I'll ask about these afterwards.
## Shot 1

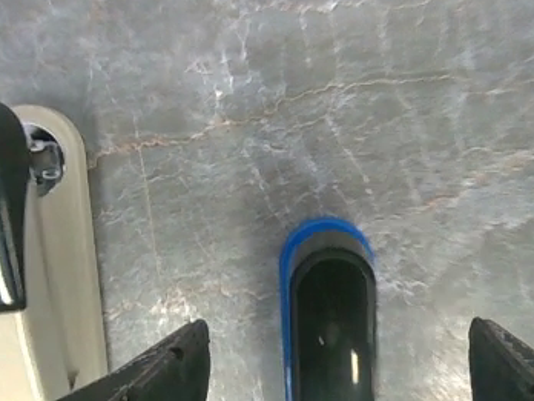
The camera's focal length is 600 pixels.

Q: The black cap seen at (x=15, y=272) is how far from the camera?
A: 193 mm.
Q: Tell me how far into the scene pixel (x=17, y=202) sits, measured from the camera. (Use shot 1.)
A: 197 mm.
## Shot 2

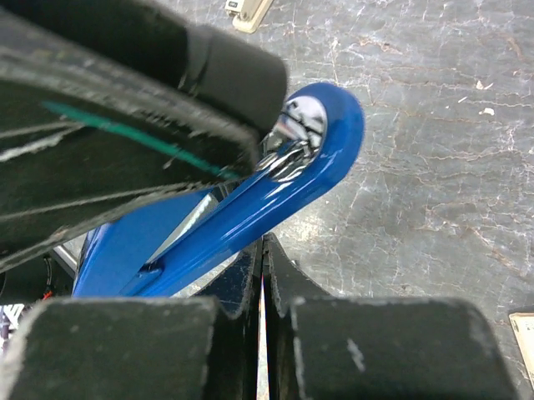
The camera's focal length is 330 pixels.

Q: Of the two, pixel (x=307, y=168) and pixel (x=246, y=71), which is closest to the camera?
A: Pixel (x=246, y=71).
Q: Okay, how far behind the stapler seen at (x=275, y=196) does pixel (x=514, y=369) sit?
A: 136 mm.
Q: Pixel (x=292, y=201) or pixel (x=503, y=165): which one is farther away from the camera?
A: Pixel (x=503, y=165).
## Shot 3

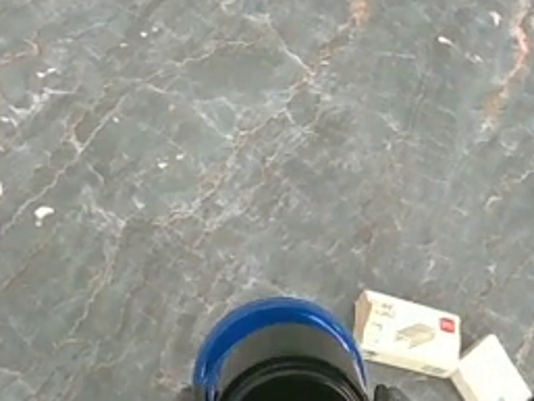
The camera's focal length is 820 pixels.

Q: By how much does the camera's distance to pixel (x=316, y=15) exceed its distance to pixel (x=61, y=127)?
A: 77 mm.
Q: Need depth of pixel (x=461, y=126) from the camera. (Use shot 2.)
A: 280 mm.
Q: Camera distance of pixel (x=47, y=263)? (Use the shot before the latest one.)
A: 418 mm.
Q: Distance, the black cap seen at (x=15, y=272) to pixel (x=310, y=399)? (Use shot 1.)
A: 98 mm.
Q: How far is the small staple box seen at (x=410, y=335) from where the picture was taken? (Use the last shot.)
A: 401 mm.
